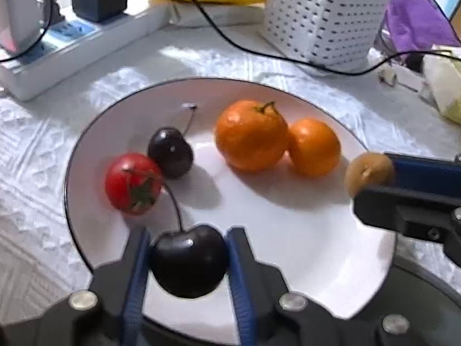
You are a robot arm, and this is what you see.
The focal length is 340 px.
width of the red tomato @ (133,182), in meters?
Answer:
0.030 m
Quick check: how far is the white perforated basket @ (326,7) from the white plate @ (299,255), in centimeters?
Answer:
20.6 cm
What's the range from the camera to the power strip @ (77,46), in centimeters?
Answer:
25.6 cm
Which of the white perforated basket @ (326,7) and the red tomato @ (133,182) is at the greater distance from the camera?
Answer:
the white perforated basket
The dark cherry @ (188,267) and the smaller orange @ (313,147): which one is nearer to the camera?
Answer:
the dark cherry
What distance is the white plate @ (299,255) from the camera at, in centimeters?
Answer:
16.5 cm
